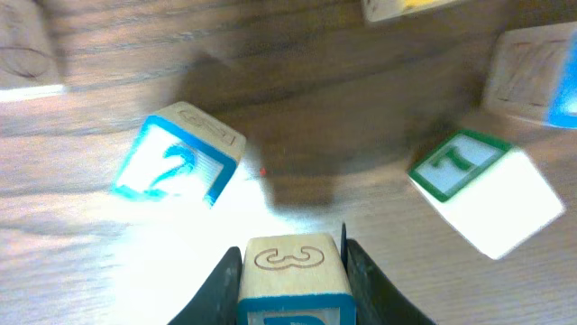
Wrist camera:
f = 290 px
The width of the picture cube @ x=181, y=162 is 29 mm.
